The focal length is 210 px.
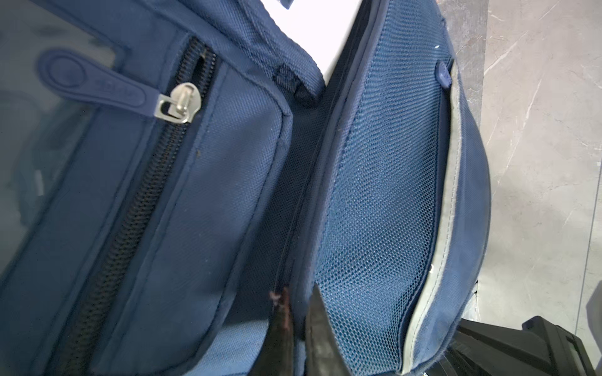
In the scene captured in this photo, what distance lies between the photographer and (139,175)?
7.8cm

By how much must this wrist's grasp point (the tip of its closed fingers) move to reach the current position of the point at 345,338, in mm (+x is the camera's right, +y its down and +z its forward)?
(24, 24, 12)

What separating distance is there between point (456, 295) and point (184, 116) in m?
0.200

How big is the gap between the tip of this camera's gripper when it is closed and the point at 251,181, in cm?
5.5

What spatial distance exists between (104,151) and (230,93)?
4.9 centimetres

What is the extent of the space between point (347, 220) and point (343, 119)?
47 mm

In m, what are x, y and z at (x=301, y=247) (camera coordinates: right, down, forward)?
(0.001, 0.027, 0.090)

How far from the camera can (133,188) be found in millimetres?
78

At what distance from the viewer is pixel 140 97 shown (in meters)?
0.073

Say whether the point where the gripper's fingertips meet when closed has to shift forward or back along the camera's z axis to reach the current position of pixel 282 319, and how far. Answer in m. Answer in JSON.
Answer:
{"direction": "back", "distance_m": 0.018}

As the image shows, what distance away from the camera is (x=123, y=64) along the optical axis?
2.89 inches

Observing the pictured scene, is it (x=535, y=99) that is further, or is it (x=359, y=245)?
(x=535, y=99)

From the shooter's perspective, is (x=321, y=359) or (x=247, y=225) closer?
(x=321, y=359)

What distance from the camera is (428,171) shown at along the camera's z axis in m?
0.146

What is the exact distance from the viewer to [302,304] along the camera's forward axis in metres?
0.079

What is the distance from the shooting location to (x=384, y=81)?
11.1cm

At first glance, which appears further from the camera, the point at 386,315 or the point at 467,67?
the point at 467,67

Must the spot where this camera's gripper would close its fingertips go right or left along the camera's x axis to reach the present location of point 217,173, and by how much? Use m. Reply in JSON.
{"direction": "left", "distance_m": 0.034}

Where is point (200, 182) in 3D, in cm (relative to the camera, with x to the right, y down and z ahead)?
(-4.1, 0.1, 8.7)

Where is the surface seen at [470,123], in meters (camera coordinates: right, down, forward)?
(0.139, -0.043, 0.171)

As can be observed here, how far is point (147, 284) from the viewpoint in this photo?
0.082 m

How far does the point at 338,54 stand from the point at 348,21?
0.018m

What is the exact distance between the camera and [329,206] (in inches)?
3.73

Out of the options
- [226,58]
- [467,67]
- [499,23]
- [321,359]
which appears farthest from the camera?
[499,23]

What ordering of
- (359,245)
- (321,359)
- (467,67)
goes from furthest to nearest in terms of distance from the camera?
(467,67)
(359,245)
(321,359)

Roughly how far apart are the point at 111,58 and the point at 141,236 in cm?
6.0

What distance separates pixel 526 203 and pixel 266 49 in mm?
685
